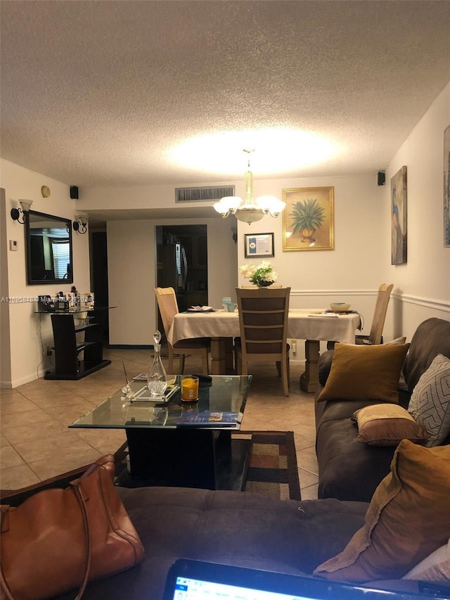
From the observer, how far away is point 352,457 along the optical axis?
1.57 metres

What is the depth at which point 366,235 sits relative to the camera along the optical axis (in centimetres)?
535

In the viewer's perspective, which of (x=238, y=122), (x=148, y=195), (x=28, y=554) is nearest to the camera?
(x=28, y=554)

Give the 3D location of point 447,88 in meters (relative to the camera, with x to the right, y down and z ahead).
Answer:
(1.49, -1.42, 2.81)

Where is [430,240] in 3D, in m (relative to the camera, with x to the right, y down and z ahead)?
(1.56, -0.45, 3.17)

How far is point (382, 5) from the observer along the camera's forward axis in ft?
6.49

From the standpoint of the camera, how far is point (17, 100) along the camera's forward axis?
2984mm

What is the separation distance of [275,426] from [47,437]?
1664 millimetres

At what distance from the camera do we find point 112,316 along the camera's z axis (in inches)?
271

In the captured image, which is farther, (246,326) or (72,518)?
(246,326)

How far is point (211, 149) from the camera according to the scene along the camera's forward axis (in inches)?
163

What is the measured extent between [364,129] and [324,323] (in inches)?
70.4

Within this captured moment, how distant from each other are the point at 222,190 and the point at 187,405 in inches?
152

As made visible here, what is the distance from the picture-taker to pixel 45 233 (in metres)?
5.05

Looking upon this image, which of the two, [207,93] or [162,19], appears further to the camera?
[207,93]

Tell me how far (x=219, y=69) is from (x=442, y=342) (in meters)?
2.03

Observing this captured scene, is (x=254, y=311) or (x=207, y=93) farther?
(x=254, y=311)

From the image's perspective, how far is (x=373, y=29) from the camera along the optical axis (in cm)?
217

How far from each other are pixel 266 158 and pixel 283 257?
1447mm

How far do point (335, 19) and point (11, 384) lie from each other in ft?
14.3

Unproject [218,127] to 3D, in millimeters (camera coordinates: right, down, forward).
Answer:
(-56, -1450, 3523)

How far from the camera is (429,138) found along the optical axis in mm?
3199

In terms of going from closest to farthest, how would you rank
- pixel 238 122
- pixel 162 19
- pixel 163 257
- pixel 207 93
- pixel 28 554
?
pixel 28 554 < pixel 162 19 < pixel 207 93 < pixel 238 122 < pixel 163 257
